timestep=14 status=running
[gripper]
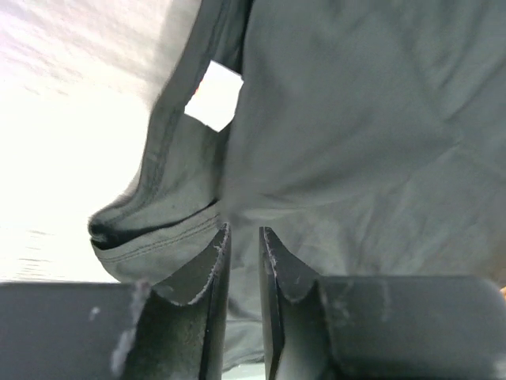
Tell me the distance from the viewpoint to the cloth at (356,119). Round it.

0.19m

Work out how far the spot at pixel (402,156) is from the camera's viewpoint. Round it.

0.23m

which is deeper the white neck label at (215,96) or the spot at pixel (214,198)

The spot at pixel (214,198)

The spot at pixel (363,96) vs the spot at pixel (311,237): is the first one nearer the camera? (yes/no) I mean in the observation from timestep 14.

Yes

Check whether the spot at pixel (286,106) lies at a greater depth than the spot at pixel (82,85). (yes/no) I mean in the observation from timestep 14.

Yes

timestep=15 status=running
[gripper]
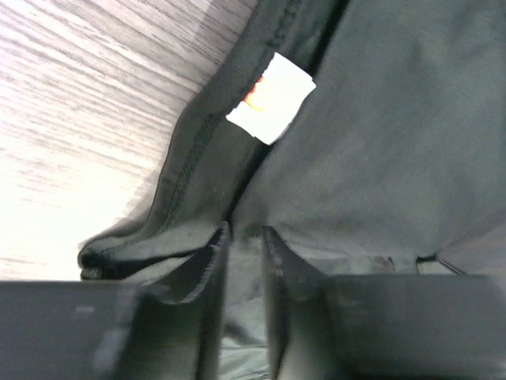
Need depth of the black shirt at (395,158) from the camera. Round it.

0.15m

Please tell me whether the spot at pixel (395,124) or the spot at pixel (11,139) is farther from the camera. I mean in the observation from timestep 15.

The spot at pixel (395,124)

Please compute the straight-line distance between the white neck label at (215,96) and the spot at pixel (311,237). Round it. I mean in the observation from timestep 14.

0.15m

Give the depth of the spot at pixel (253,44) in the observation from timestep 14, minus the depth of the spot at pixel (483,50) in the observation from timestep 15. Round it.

0.03m

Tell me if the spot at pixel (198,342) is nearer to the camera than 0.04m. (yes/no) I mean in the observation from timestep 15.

No

